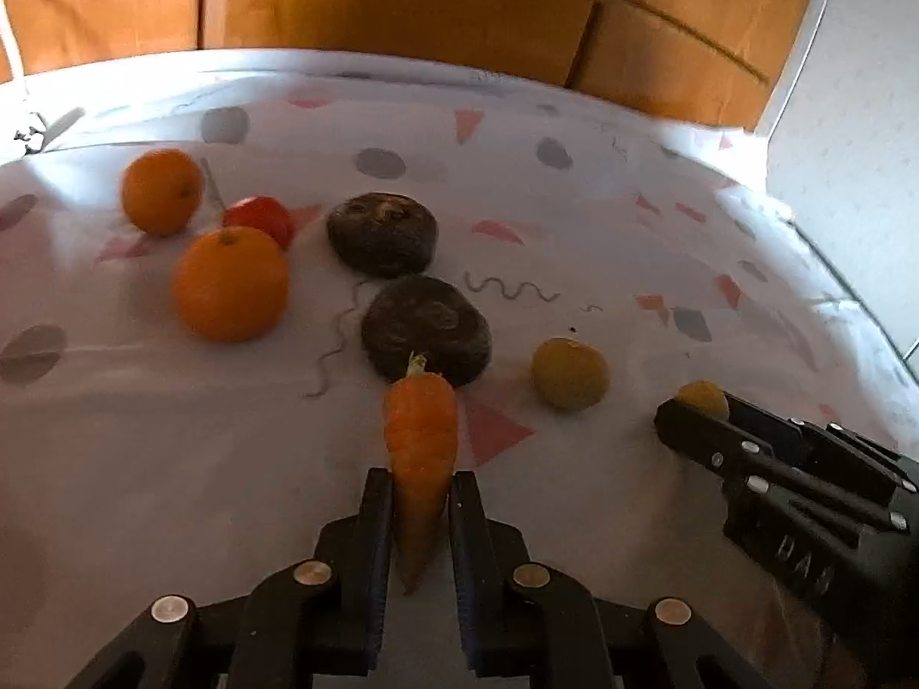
Input: Scanning the photo from top to bottom, do you reach the orange carrot at pixel [419, 406] before the red tomato at pixel [268, 215]?
Output: No.
Input: Would the orange carrot at pixel [419, 406] have to shift left in the image to move horizontally toward the red tomato at pixel [268, 215]?
Output: Yes.
Input: If the picture were reflected across its vertical centre line, is the orange carrot at pixel [419, 406] then to the right or left of the red tomato at pixel [268, 215]?
Output: Left.
